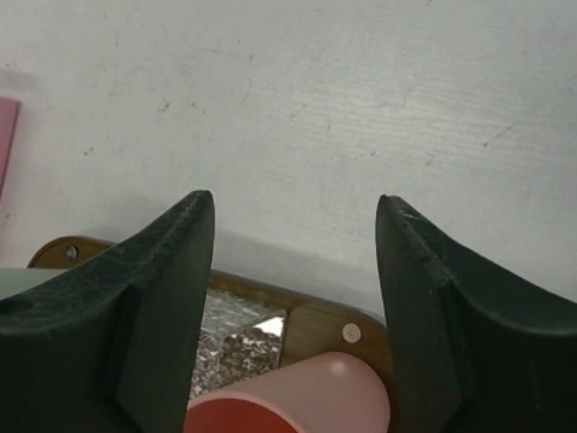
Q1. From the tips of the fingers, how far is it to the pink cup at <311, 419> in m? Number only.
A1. 0.113

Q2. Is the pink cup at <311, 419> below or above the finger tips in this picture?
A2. below

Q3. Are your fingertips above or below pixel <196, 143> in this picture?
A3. below

